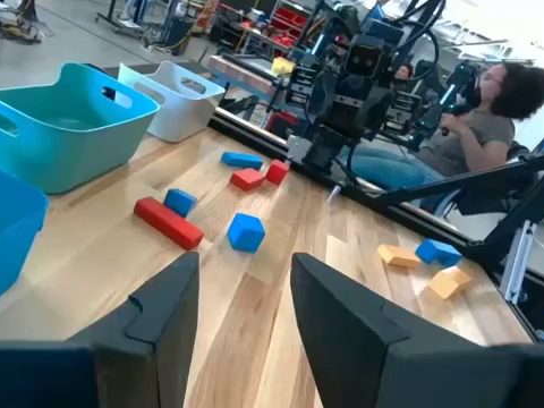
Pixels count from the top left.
1. Scanning the gripper left-to-right across the camera view, does it line up with the red bar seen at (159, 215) after or before crossing where it is now?
before
2. For 'the gripper does not have the red bar on its ___ side' to be inaccurate in the camera view, which word goes in the blank, right or left?
left
